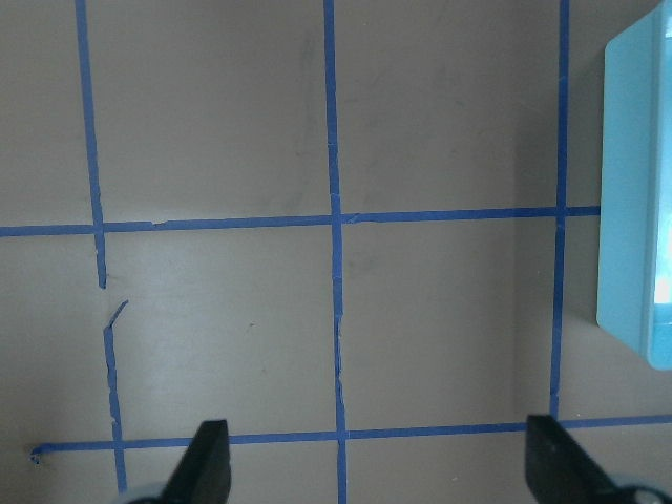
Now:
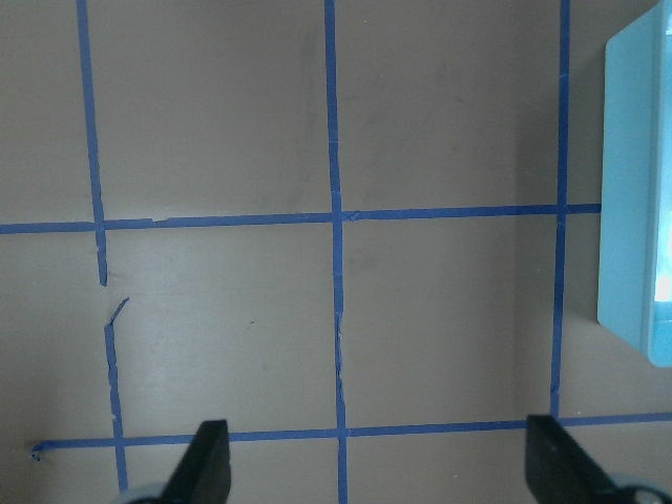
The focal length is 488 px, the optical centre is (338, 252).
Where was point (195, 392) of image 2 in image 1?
[195, 394]
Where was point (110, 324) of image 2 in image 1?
[110, 327]
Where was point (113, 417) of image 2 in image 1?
[113, 420]
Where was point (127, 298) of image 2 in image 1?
[126, 301]
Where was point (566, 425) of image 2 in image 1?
[566, 427]
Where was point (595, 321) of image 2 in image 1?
[595, 324]
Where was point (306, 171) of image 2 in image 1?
[305, 174]
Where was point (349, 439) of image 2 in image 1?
[348, 441]
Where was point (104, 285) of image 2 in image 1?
[103, 287]
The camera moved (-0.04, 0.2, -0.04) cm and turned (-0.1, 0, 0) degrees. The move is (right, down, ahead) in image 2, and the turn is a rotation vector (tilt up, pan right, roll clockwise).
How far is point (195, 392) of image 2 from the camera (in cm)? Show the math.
In image 1: (195, 394)
Lens distortion: small
Corrected for the turn = (195, 394) rotated by (0.1, 0, 0) degrees = (195, 393)
Parallax in y = 393 - 392 = 1 px, too small to triangulate
Depth by eye ≈ 53.5 cm
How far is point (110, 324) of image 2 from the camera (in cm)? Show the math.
In image 1: (110, 327)
Lens distortion: small
Corrected for the turn = (110, 327) rotated by (0.1, 0, 0) degrees = (110, 326)
Parallax in y = 326 - 324 = 2 px, too small to triangulate
Depth by eye ≈ 52.2 cm
